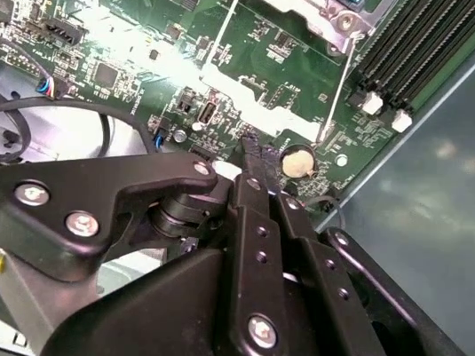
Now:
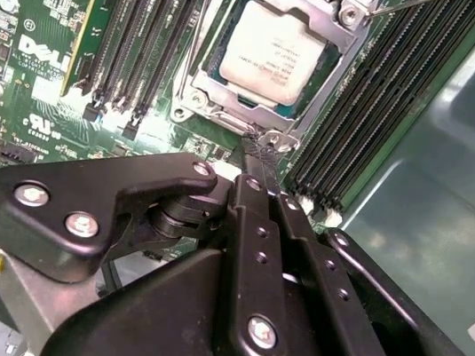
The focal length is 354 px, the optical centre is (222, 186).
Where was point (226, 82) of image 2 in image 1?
out of view
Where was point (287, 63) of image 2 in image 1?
out of view
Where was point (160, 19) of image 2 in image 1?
out of view
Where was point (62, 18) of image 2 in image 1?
out of view
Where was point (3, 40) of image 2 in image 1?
out of view
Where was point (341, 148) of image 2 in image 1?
[421, 39]
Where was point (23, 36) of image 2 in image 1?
out of view
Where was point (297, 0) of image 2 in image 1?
out of view
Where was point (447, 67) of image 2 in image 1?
out of view
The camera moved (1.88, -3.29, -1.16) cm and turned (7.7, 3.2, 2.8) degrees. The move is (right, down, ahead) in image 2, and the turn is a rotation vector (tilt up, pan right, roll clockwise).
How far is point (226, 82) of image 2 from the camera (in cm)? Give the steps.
Same point in image 1: out of view, so can't triangulate
Depth ≈ 17.9 cm
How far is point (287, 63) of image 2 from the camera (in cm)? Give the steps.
Same point in image 1: out of view, so can't triangulate
Depth ≈ 17.3 cm
